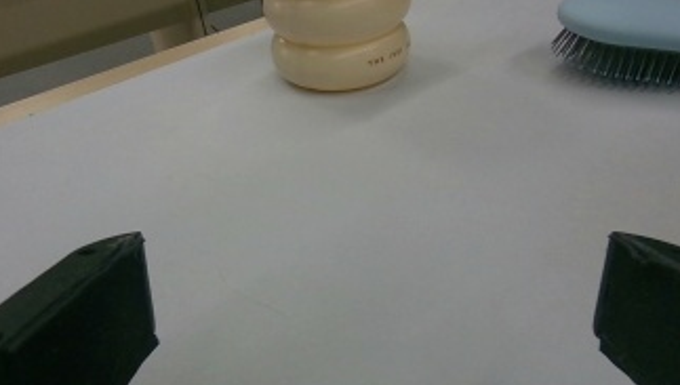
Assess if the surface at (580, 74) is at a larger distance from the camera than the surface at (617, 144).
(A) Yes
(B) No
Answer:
A
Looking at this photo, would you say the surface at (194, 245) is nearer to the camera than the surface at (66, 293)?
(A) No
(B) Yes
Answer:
A
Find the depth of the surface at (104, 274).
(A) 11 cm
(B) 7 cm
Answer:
B
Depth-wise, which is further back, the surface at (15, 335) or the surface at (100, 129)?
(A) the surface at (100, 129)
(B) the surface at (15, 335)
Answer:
A
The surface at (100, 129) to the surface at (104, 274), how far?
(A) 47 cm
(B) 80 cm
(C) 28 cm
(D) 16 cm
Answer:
C
